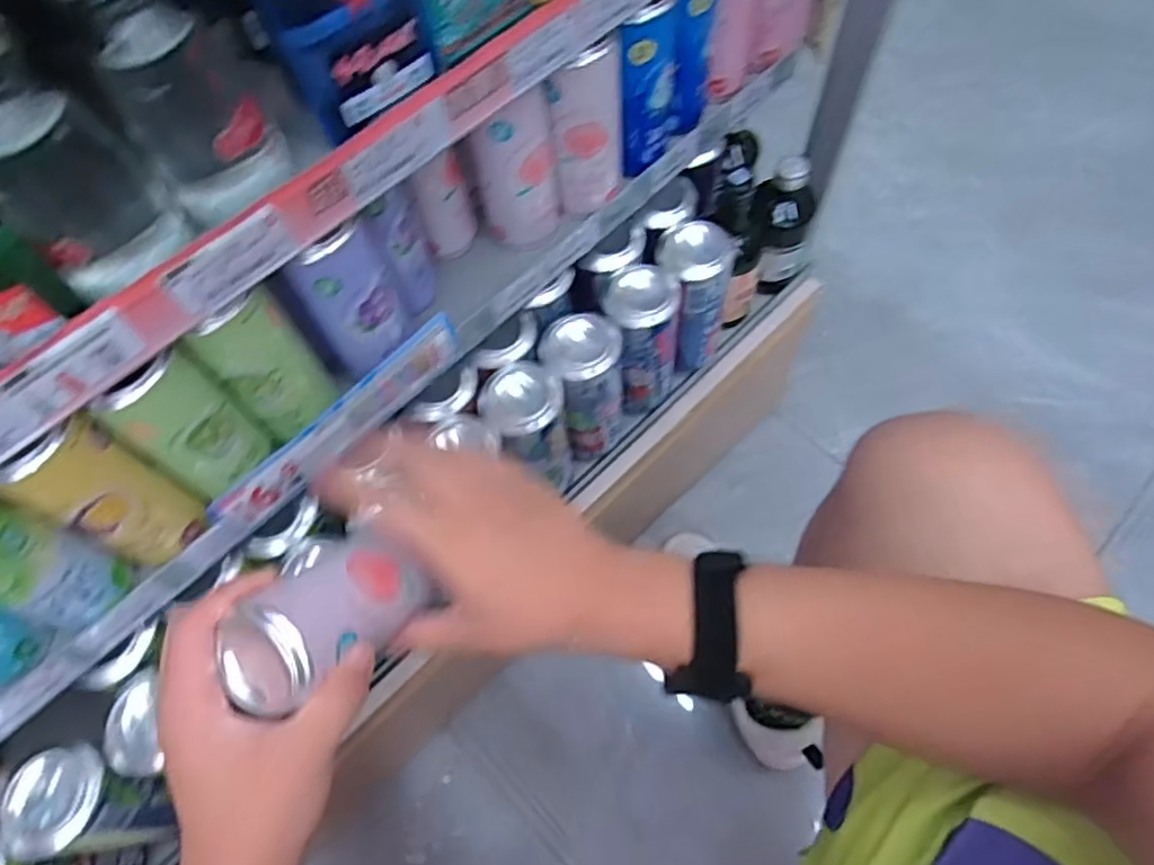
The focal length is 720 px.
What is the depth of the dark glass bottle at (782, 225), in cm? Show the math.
Opposite edges: (785, 159), (784, 288)
Real size ≈ 13.0 cm
Size in the image = √((785 − 784)² + (288 − 159)²) = 129 px
Distance = focal length × real size / size in the image = 720 × 13.0 / 129 = 72.6 cm
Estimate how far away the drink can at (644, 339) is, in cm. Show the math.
Opposite edges: (633, 266), (662, 401)
Real size ≈ 12.7 cm
Size in the image = √((662 − 633)² + (401 − 266)²) = 138 px
Distance = focal length × real size / size in the image = 720 × 12.7 / 138 = 66.3 cm
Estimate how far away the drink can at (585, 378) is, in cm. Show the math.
Opposite edges: (559, 318), (606, 452)
Real size ≈ 12.6 cm
Size in the image = √((606 − 559)² + (452 − 318)²) = 142 px
Distance = focal length × real size / size in the image = 720 × 12.6 / 142 = 63.9 cm
